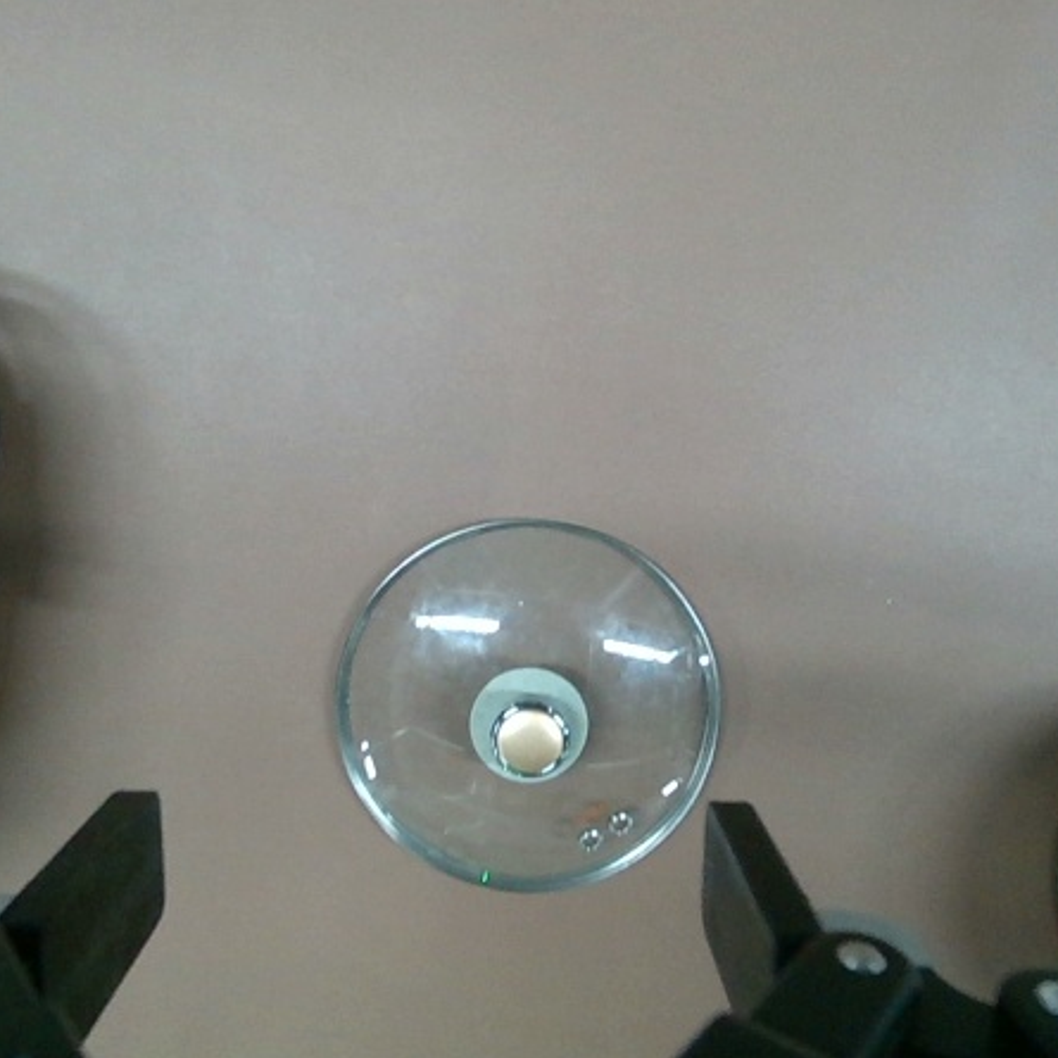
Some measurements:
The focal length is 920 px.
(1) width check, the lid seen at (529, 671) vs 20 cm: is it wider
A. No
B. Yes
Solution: B. Yes
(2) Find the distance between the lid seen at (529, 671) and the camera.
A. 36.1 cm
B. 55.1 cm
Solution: B. 55.1 cm
